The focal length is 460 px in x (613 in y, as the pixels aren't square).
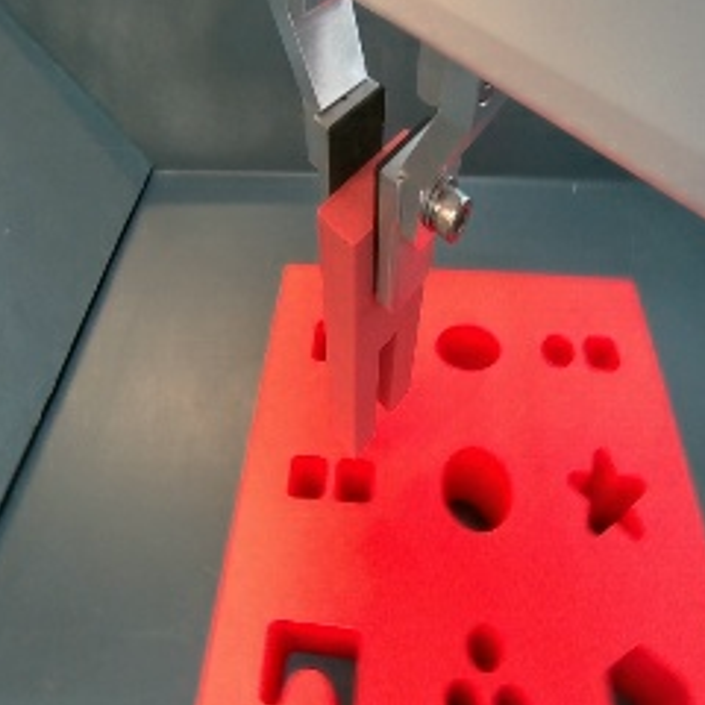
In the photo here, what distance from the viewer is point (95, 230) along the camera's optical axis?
0.383m

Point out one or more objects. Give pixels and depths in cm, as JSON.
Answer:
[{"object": "peg", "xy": [365, 330], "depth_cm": 15.4}]

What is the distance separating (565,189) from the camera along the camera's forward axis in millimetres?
412

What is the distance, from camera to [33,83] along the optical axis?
386mm

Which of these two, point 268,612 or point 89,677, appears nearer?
point 268,612

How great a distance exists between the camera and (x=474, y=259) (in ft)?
1.232

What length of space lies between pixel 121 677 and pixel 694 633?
0.276 metres

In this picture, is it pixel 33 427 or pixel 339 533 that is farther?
pixel 33 427

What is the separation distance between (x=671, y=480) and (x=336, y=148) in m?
0.213

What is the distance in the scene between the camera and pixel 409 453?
241 millimetres

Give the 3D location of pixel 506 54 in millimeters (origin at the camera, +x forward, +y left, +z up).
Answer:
(70, -24, 35)

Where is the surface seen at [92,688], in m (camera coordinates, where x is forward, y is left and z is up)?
(0.238, 0.137, -0.133)

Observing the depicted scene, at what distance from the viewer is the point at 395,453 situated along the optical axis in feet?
0.793

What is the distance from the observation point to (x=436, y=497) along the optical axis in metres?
0.230

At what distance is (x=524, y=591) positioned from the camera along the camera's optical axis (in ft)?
0.680

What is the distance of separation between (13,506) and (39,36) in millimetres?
309

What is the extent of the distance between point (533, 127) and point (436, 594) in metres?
0.321

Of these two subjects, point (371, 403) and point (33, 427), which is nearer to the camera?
point (371, 403)
